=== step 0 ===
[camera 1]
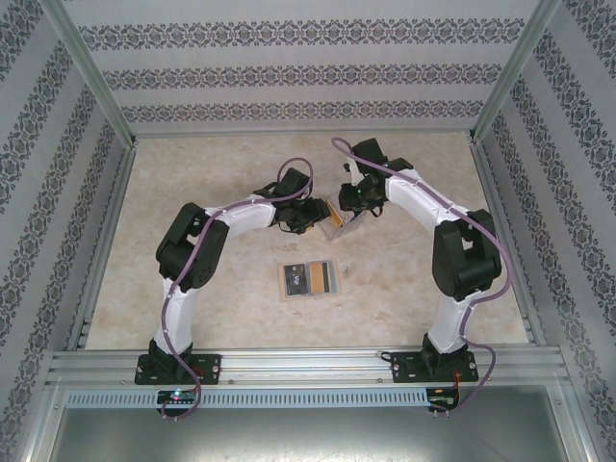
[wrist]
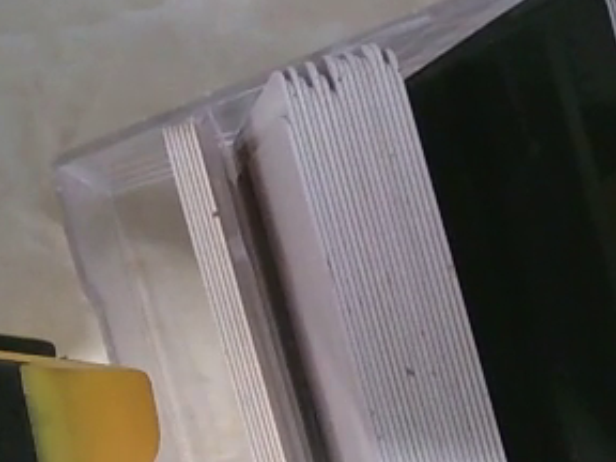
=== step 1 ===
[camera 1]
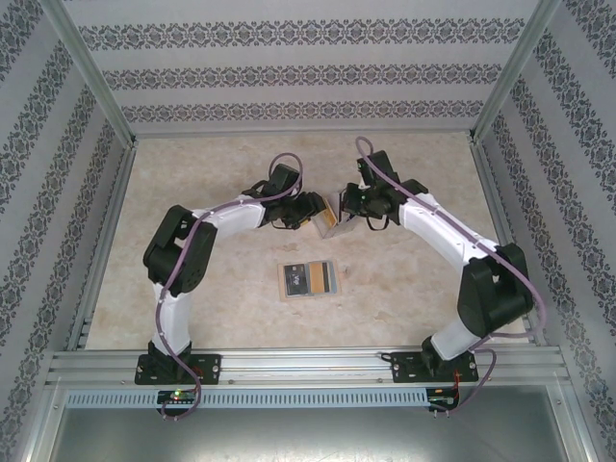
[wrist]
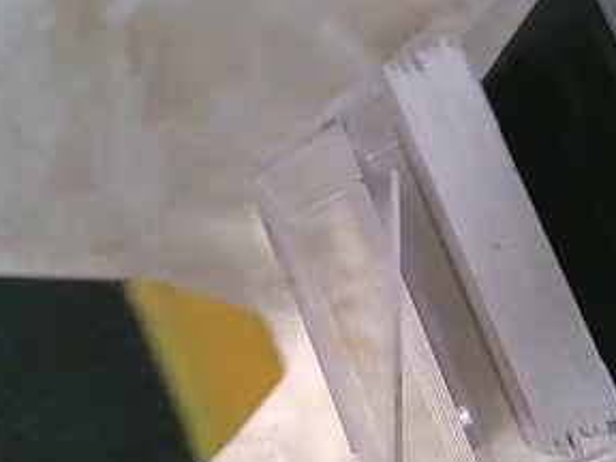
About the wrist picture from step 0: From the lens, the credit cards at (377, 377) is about 11.2 cm away.
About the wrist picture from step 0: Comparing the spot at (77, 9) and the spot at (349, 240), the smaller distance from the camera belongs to the spot at (349, 240).
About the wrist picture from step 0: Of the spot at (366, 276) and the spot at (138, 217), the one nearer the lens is the spot at (366, 276).
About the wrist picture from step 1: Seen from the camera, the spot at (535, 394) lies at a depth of 15.6 cm.
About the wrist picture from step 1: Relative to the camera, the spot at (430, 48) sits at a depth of 17.7 cm.
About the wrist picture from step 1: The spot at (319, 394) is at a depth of 25.7 cm.
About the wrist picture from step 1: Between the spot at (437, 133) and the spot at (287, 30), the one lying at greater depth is the spot at (287, 30).
